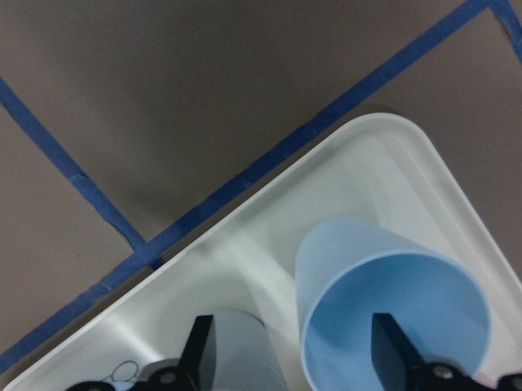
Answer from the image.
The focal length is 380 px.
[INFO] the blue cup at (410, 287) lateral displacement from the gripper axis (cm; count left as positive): -6.4
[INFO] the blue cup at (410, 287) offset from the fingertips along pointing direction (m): 0.038
